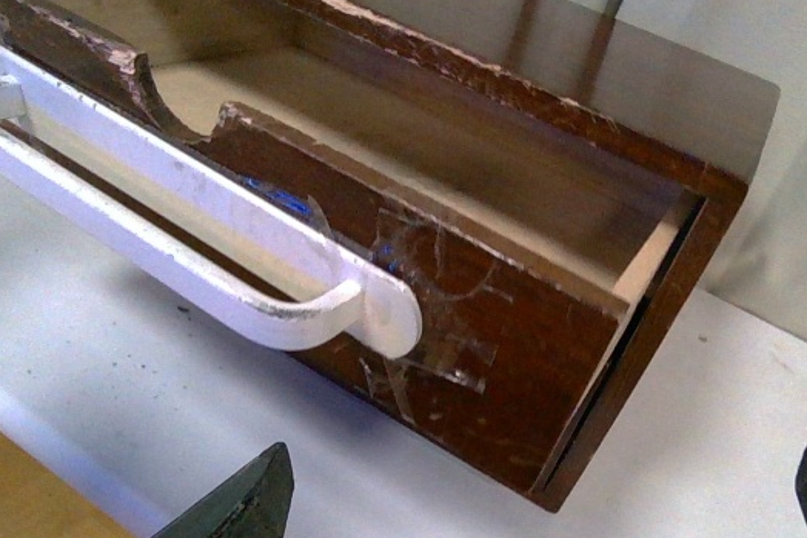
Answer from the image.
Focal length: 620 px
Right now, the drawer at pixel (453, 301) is 8.6 cm from the gripper tips.
